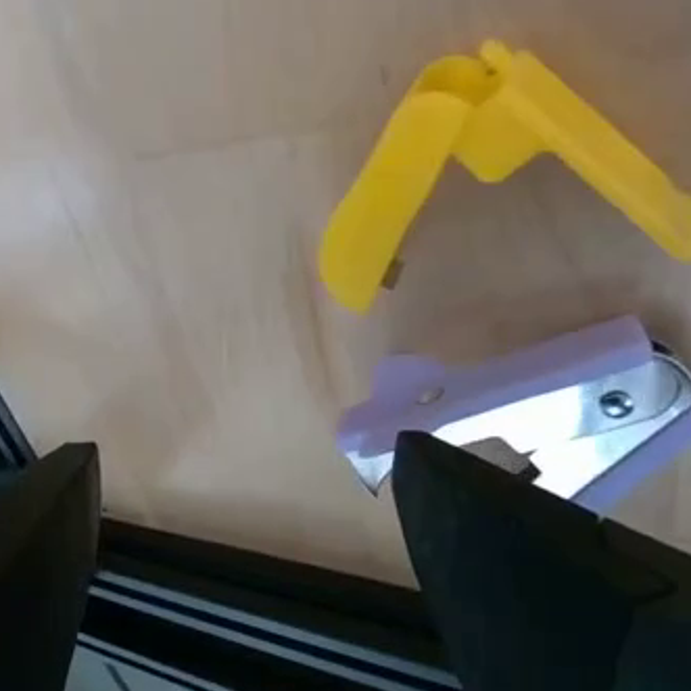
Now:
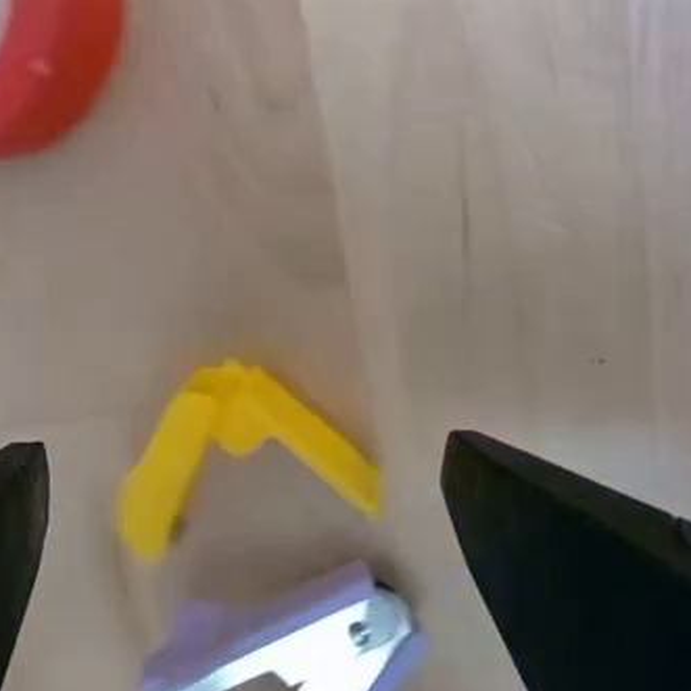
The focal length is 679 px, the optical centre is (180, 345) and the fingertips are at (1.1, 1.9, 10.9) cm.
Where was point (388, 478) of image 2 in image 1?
out of view
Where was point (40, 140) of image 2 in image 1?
out of view
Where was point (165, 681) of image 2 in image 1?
[365, 438]
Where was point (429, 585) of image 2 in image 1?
out of view
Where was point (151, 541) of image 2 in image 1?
[356, 286]
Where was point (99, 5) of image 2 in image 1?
out of view
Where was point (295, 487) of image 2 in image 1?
[556, 223]
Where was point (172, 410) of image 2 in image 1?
[399, 118]
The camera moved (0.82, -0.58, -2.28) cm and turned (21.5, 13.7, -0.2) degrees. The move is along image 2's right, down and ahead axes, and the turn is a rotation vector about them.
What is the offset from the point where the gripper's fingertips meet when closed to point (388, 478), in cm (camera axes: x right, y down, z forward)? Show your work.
In image 1: out of view, so can't triangulate
Estimated depth ≈ 13.0 cm
Right of the camera = (x - centre x) · depth / focal length = (388 - 180) · 13.0 / 679 = 4.0 cm
Down from the camera = (y - centre y) · depth / focal length = (478 - 345) · 13.0 / 679 = 2.5 cm
Offset = (right, down, depth) - fingertips = (4.0, 2.5, 13.0) - (1.1, 1.9, 10.9) = (2.9, 0.6, 2.1) cm
Is that point where the fingertips would close? no
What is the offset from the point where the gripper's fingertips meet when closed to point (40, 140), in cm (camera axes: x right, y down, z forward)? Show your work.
In image 1: out of view, so can't triangulate
Estimated depth ≈ 12.5 cm
Right of the camera = (x - centre x) · depth / focal length = (40 - 180) · 12.5 / 679 = -2.6 cm
Down from the camera = (y - centre y) · depth / focal length = (140 - 345) · 12.5 / 679 = -3.8 cm
Offset = (right, down, depth) - fingertips = (-2.6, -3.8, 12.5) - (1.1, 1.9, 10.9) = (-3.7, -5.7, 1.6) cm
Is that point where the fingertips would close? no
